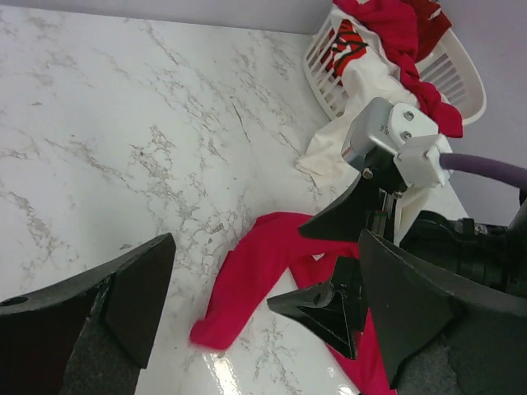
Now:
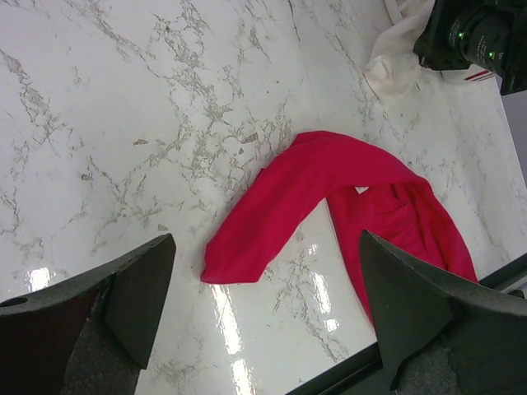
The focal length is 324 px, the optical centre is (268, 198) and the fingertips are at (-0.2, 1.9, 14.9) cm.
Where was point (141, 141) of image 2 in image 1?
[125, 246]
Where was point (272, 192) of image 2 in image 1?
[240, 271]
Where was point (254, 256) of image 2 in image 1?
[232, 325]
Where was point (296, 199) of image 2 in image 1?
[261, 273]
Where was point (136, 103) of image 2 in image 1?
[120, 216]
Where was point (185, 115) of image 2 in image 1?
[161, 219]
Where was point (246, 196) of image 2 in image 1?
[218, 278]
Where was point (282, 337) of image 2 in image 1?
out of view
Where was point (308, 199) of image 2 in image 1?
[273, 270]
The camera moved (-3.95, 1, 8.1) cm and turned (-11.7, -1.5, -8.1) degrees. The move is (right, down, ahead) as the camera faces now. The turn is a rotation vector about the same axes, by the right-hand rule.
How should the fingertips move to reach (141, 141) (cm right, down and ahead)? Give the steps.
Match in image 1: (125, 246)
Lens distortion: small
Without the rotation = (125, 246) rotated by (11.7, 1.5, 8.1) degrees = (135, 160)
Disparity in y = 160 - 141 = 19 px
Pixels from centre = 160 - 198 = -38 px
Depth = (focal length * move down - pixels from centre * move ahead) / disparity = (324 * 1 - (-38) * 8.1) / 19 = (324 - (-307.8)) / 19 = 631.8 / 19 = 33.3 cm
Right of the camera ≈ -13.2 cm
Down from the camera ≈ -5.9 cm
Offset = (right, down, depth) - fingertips = (-13.2, -5.9, 33.3) - (-0.2, 1.9, 14.9) = (-13.0, -7.8, 18.4) cm
Between the fingers? no
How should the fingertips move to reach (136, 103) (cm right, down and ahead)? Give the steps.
Match in image 1: (120, 216)
Lens distortion: small
Without the rotation = (120, 216) rotated by (11.7, 1.5, 8.1) degrees = (131, 129)
Disparity in y = 129 - 103 = 26 px
Pixels from centre = 129 - 198 = -69 px
Depth = (focal length * move down - pixels from centre * move ahead) / disparity = (324 * 1 - (-69) * 8.1) / 26 = (324 - (-558.9)) / 26 = 882.9 / 26 = 34.0 cm
Right of the camera ≈ -14.0 cm
Down from the camera ≈ -10.1 cm
Offset = (right, down, depth) - fingertips = (-14.0, -10.1, 34.0) - (-0.2, 1.9, 14.9) = (-13.8, -12.0, 19.1) cm
Between the fingers? no
